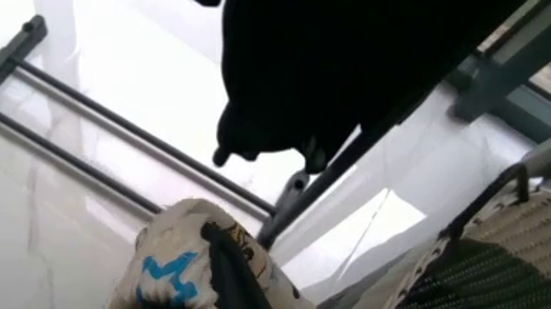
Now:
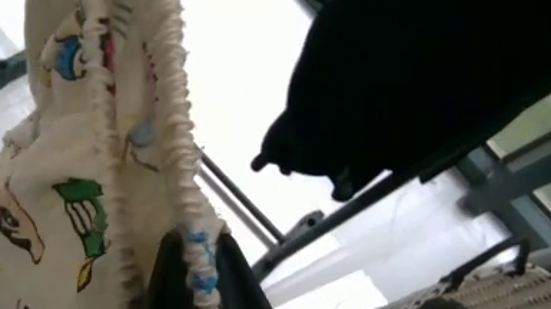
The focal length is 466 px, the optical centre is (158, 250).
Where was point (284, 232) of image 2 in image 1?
[273, 203]
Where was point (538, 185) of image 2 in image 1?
[534, 71]
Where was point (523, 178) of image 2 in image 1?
[513, 68]
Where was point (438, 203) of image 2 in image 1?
[427, 121]
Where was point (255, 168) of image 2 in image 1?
[218, 163]
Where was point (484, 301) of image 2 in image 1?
[494, 231]
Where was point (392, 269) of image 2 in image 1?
[396, 205]
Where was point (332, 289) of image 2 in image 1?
[339, 245]
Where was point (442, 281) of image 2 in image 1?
[441, 237]
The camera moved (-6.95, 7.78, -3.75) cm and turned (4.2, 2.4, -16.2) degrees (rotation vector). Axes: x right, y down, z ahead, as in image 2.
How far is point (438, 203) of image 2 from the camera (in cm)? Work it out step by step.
Same point in image 1: (427, 121)
Lens distortion: small
Without the rotation = (427, 121) rotated by (-4.2, -2.4, 16.2) degrees = (418, 233)
Shift in y = 233 − 203 = 30 px
Pixels from centre = 233 − 250 = -17 px
Depth = (focal length × move down − pixels from centre × move ahead) / shift = (466 × 7.78 − (-17) × (-3.75)) / 30 = (3625.48 − 63.75) / 30 = 3561.73 / 30 = 118.7 cm
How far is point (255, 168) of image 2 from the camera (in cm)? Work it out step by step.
Same point in image 1: (218, 163)
Lens distortion: small
Without the rotation = (218, 163) rotated by (-4.2, -2.4, 16.2) degrees = (215, 215)
Shift in y = 215 − 168 = 47 px
Pixels from centre = 215 − 250 = -35 px
Depth = (focal length × move down − pixels from centre × move ahead) / shift = (466 × 7.78 − (-35) × (-3.75)) / 47 = (3625.48 − 131.25) / 47 = 3494.23 / 47 = 74.3 cm
